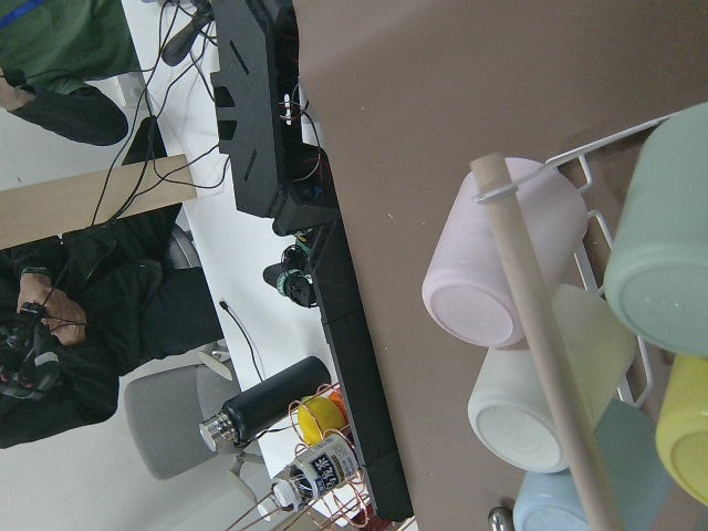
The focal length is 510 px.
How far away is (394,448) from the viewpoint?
0.636m

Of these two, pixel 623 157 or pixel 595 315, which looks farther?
pixel 623 157

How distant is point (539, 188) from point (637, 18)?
130 millimetres

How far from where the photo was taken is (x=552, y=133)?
36.0 centimetres

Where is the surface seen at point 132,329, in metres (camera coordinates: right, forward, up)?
(-0.563, 1.304, -0.153)

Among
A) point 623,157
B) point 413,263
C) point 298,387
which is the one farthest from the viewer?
point 298,387

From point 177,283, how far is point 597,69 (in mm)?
1170

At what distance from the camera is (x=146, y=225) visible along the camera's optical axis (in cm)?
134.2

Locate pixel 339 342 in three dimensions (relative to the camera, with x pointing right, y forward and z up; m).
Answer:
(-0.018, 0.583, -0.084)

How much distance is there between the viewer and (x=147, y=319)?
4.286 feet

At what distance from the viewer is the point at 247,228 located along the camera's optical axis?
96.4 centimetres

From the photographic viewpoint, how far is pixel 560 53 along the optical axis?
1.111 ft

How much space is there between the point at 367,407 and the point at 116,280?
92.6cm

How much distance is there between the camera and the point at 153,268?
4.279 feet

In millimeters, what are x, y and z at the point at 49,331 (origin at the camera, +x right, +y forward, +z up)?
(-692, 1164, -142)

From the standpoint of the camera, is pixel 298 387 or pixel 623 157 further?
pixel 298 387

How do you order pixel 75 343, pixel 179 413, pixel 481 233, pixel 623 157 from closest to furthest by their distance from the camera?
pixel 481 233 < pixel 623 157 < pixel 75 343 < pixel 179 413

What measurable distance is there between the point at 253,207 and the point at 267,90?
14.7 centimetres

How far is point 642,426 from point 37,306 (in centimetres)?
124.1

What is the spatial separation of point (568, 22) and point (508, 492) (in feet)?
1.392

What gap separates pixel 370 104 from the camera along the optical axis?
1.576 ft

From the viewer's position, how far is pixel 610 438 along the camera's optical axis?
0.922ft

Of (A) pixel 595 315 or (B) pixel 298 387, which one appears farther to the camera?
(B) pixel 298 387
